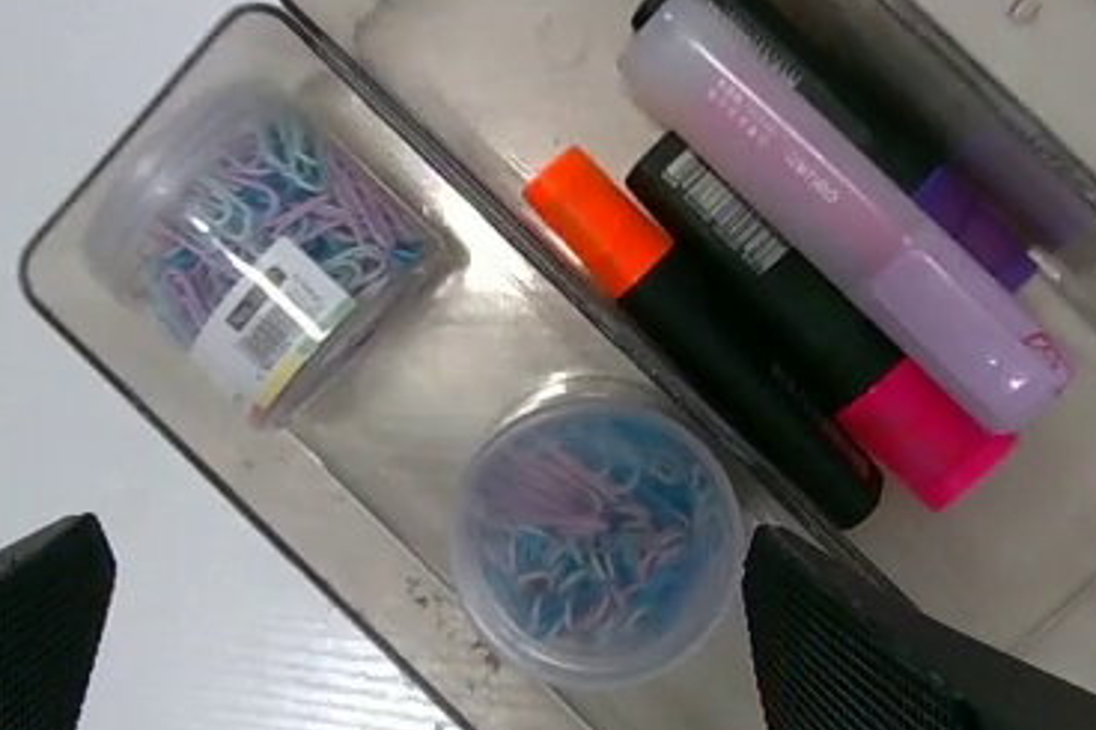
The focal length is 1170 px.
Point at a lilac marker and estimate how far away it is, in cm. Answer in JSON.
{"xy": [704, 78], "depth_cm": 24.8}
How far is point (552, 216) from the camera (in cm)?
26.1
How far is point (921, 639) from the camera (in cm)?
10.2
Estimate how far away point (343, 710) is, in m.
0.300
